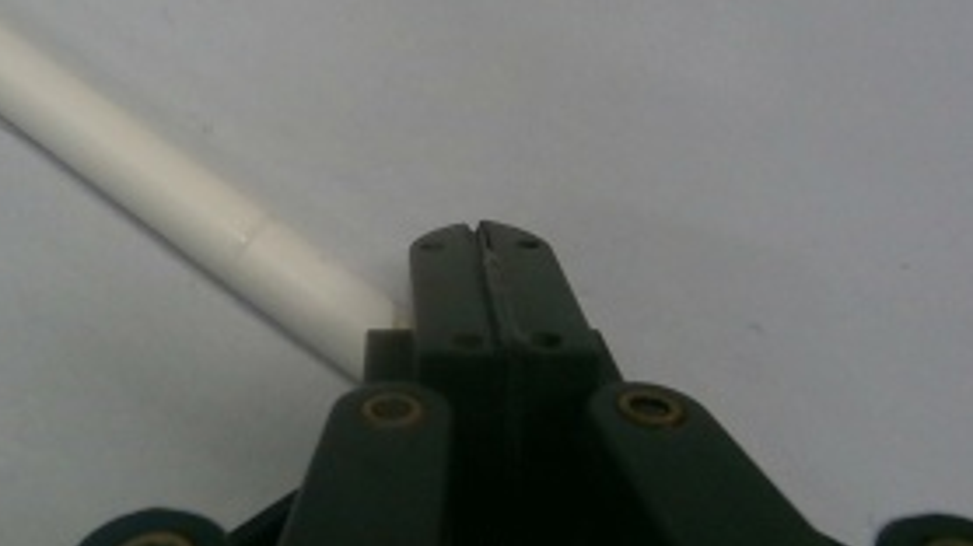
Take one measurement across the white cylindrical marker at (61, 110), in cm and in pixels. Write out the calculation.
True span ≈ 1.3 cm
Edge pixels: (38, 143), (83, 80)
Apparent span = √((83 − 38)² + (143 − 80)²) = 77 px
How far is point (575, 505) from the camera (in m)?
0.075
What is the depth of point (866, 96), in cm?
12.5
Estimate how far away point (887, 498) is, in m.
0.114
